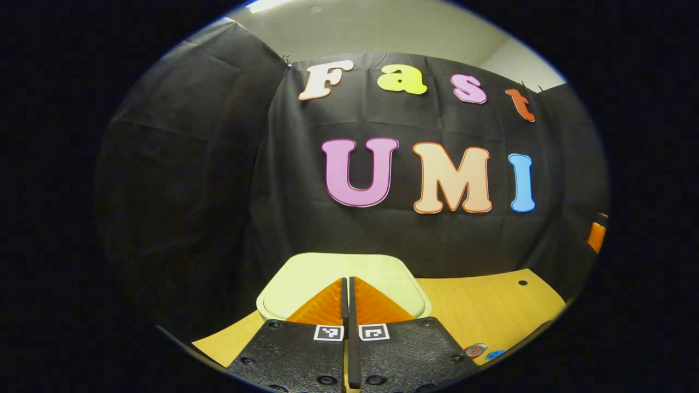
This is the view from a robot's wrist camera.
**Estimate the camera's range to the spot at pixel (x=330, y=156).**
27.0 in

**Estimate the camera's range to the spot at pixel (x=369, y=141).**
24.9 in

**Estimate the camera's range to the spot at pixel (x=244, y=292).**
25.0 in

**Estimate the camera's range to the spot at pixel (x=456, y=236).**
23.0 in

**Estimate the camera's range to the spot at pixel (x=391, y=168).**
24.7 in

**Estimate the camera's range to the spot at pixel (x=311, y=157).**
28.2 in

